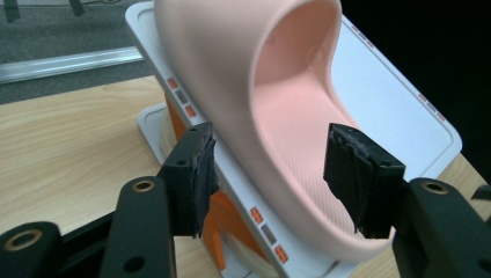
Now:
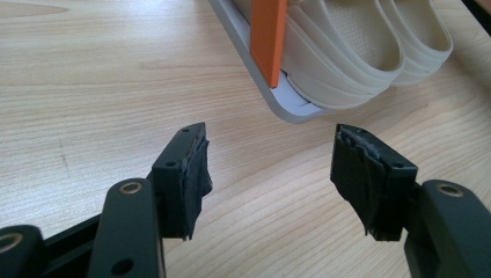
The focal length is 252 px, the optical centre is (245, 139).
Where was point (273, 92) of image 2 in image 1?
[223, 272]
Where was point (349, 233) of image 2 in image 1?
out of view
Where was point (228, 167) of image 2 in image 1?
out of view
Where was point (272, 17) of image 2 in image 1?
[211, 239]
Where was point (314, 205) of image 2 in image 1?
out of view
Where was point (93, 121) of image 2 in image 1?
out of view
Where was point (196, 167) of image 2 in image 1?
on the gripper
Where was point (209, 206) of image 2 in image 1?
out of view
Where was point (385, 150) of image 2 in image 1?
on the gripper
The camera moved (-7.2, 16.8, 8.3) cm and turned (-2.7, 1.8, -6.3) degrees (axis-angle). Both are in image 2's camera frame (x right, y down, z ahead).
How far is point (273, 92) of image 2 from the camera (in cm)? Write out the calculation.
Same point in image 1: (223, 272)
Lens distortion: small
Without the rotation = (223, 272) rotated by (2.7, -1.8, 6.3) degrees = (202, 254)
Shift in y = 254 - 92 = 162 px
Pixels from centre = 254 - 139 = 115 px
Depth = (focal length * move down - pixels from centre * move ahead) / shift = (252 * 16.8 - 115 * 8.3) / 162 = (4233.6 - 954.5) / 162 = 3279.1 / 162 = 20.2 cm
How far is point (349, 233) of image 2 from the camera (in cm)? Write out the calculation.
Same point in image 1: out of view, so can't triangulate
Depth ≈ 18.8 cm
